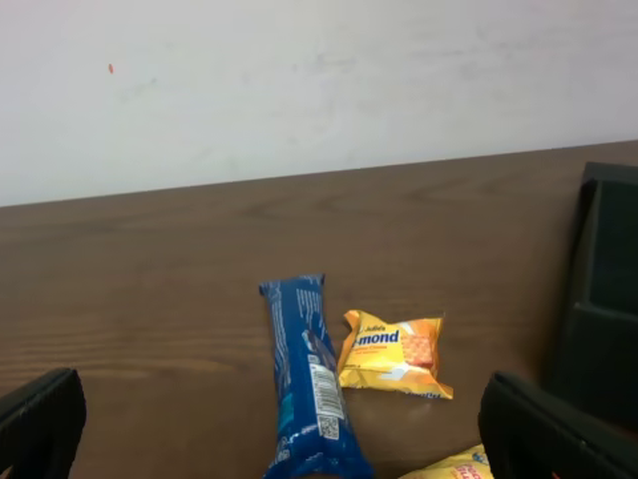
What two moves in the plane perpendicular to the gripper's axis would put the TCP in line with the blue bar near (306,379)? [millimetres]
17mm right; 112mm down
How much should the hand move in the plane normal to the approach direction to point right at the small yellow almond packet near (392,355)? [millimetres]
74mm right; 116mm down
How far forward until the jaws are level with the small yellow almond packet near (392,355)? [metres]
0.146m
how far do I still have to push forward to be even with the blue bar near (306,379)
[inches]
4.7in
